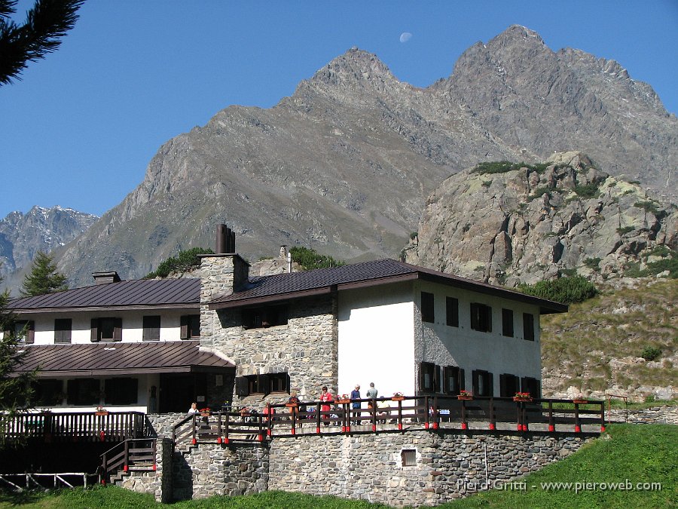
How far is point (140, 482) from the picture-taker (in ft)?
97.6

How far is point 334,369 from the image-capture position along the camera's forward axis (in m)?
34.8

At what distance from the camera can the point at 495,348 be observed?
37156 mm

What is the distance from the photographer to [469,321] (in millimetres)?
35969

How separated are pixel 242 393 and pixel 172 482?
25.3 feet

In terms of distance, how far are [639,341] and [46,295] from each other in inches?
1564

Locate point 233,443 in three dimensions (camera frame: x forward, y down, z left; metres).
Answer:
(30.06, 6.58, 3.70)

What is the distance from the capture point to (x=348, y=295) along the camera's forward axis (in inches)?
1387

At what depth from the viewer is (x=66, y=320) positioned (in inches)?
1661

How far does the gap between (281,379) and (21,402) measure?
10.4m

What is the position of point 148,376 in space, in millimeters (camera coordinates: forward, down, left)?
(38562, 5466, 8520)

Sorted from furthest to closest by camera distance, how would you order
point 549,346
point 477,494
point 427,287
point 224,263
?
point 549,346 > point 224,263 > point 427,287 > point 477,494

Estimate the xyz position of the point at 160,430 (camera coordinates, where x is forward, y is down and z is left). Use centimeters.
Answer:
(3538, 721, 732)

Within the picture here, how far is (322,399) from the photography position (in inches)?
1257

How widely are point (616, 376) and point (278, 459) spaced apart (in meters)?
33.1

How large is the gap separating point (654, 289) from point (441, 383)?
4007 centimetres

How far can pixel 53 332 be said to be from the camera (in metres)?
42.2

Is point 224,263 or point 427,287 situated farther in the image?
point 224,263

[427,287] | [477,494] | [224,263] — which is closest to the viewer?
[477,494]

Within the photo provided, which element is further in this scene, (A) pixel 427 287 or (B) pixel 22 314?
(B) pixel 22 314

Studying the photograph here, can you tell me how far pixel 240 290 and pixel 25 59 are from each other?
31207 mm

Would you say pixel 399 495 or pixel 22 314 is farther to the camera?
pixel 22 314

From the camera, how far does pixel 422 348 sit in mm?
33031
